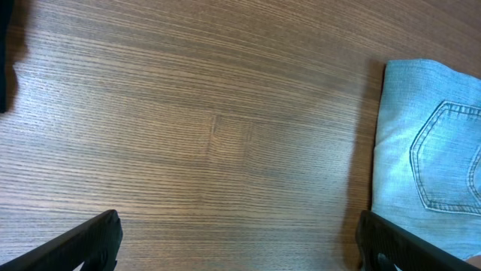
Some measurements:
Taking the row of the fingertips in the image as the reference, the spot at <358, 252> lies below it.
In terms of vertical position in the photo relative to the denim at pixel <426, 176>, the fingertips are further down.
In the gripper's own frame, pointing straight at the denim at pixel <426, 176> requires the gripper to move down.
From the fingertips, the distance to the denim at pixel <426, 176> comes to 30.0 centimeters.
